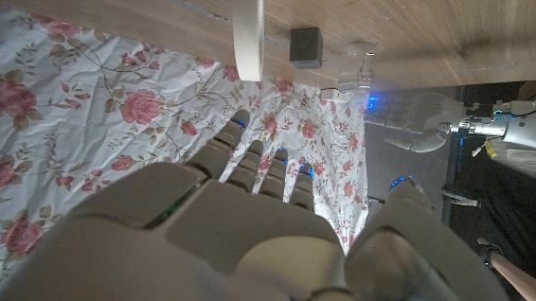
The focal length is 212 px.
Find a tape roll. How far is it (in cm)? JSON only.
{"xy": [248, 24], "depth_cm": 20.7}
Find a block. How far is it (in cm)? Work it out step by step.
Position in the image: (306, 45)
Endpoints: (290, 48), (322, 48)
Apparent size = 322 - 290 = 32 px
Physical size ≈ 5.9 cm
Distance = focal length × physical size / apparent size = 212 × 5.9 / 32 = 39.1 cm
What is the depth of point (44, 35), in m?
0.398
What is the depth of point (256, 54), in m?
0.223
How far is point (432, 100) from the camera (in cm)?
47.3
